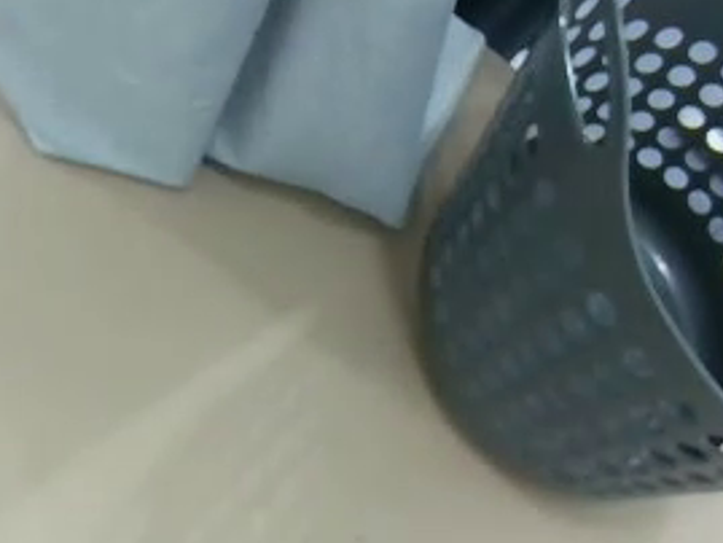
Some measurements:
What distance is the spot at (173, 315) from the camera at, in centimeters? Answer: The spot at (173, 315) sits about 46.4 cm away.
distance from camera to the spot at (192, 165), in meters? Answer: Estimated at 0.475 m.
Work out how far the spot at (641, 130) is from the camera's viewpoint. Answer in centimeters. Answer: 52.1 cm from the camera.
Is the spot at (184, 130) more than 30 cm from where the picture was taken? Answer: Yes
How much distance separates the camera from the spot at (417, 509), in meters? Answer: Estimated at 0.472 m.
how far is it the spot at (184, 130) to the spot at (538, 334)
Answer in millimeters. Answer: About 190 mm, straight-line.
